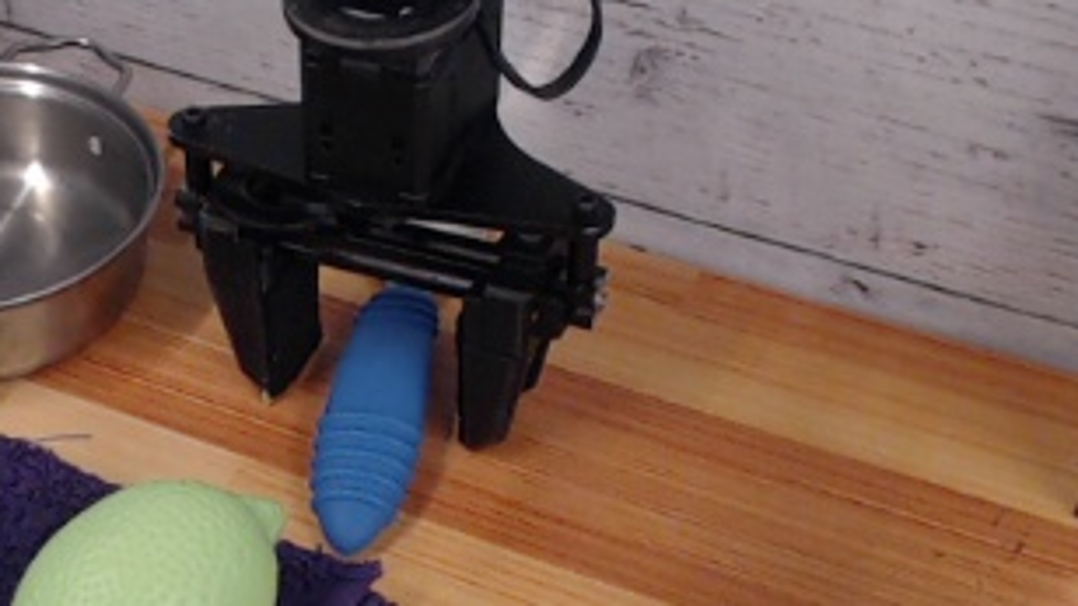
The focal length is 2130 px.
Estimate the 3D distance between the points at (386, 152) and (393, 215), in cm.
1.6
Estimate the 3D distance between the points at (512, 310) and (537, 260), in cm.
1.2
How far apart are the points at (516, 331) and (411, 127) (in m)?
0.052
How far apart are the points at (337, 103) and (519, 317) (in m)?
0.060
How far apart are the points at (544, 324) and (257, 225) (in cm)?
6.9
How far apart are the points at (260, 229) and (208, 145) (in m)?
0.022
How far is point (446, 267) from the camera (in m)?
0.471
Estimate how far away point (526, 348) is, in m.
0.466
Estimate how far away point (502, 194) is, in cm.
45.6
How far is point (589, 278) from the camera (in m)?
0.463
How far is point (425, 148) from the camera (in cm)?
44.5
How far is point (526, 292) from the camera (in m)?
0.456
